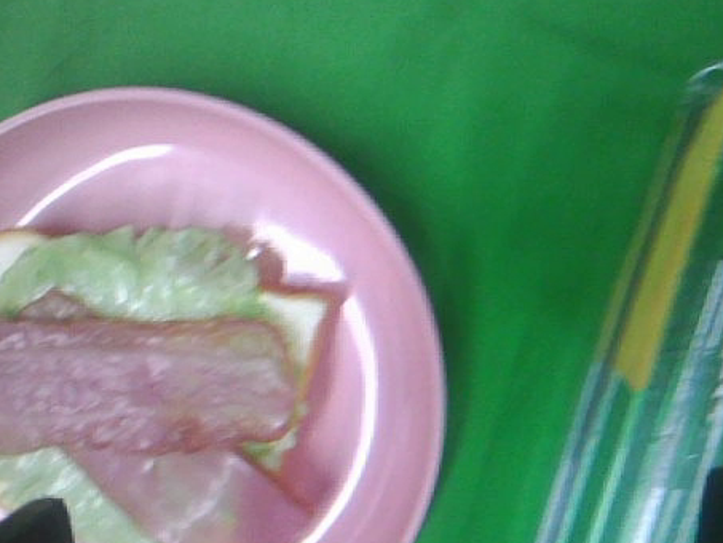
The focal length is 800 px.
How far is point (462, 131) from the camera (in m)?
0.287
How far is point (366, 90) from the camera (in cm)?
28.7
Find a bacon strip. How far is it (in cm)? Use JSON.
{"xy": [85, 382], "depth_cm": 27.2}
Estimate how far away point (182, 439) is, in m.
0.272
